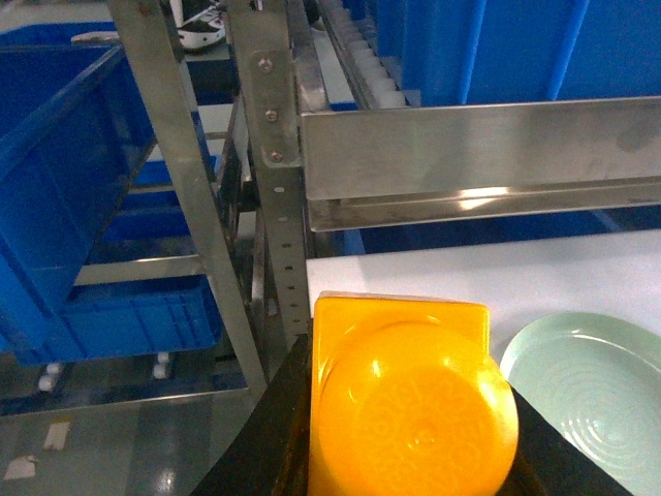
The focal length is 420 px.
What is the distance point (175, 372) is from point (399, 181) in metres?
0.96

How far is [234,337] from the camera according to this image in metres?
0.65

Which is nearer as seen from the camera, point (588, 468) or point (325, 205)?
point (588, 468)

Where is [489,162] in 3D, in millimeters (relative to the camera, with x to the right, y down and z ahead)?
(115, -72, 324)

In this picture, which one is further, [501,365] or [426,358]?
[501,365]

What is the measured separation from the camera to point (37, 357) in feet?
2.64

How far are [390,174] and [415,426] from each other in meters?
0.27

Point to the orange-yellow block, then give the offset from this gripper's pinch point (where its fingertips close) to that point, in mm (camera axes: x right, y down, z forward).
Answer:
(413,403), offset (2, 0, -37)

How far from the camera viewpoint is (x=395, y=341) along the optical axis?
6.8 cm

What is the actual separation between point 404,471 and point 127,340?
2.897 ft

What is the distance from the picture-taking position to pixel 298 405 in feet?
0.23

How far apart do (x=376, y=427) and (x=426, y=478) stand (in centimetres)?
1.2

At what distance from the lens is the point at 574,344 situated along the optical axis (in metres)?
0.36

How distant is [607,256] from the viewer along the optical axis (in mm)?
442

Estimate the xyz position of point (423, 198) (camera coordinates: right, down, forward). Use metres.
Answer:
(0.071, -0.048, 0.360)

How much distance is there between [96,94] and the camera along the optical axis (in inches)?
21.37

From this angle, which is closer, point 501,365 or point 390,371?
point 390,371

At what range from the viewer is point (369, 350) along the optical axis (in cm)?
6.9
